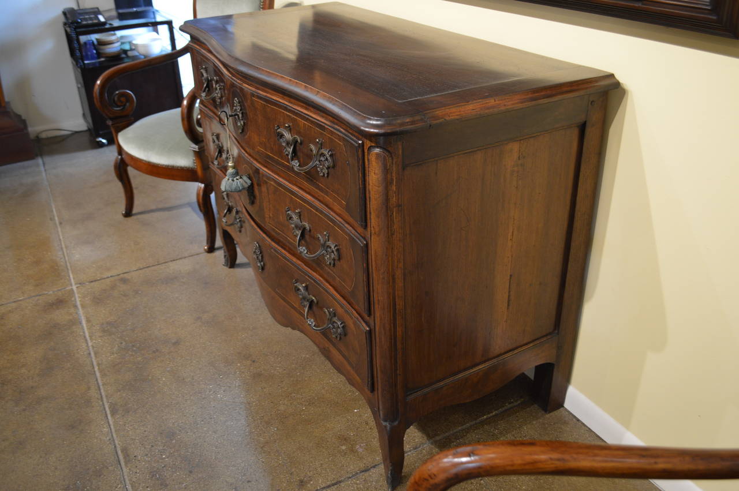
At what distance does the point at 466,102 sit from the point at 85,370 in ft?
5.03

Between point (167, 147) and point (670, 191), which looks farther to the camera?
point (167, 147)

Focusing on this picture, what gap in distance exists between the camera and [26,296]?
2.40 m

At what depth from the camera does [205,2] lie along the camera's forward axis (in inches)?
106

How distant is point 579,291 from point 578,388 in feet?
1.05

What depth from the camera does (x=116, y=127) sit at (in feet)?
9.04

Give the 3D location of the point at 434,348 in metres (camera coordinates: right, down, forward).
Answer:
(0.15, 0.23, 1.42)

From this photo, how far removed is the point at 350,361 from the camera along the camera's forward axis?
1528 millimetres

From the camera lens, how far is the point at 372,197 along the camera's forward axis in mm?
1190

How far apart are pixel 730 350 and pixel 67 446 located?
1665mm

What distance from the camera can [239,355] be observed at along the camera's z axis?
2.07 m

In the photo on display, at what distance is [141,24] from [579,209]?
3064mm

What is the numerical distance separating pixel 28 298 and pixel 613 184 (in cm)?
211

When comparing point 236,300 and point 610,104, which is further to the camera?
point 236,300

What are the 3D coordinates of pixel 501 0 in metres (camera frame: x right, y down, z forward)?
(0.33, -0.62, 1.59)

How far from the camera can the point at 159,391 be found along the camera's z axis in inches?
75.7

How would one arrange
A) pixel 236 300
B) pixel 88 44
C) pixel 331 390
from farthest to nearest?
1. pixel 88 44
2. pixel 236 300
3. pixel 331 390

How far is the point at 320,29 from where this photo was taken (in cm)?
184

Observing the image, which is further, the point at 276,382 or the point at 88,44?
the point at 88,44

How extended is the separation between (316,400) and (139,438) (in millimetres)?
502

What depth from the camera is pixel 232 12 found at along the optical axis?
2.69 m

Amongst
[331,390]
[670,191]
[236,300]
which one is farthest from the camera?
[236,300]

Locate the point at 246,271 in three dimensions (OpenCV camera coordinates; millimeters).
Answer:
(-497, 105, 2551)
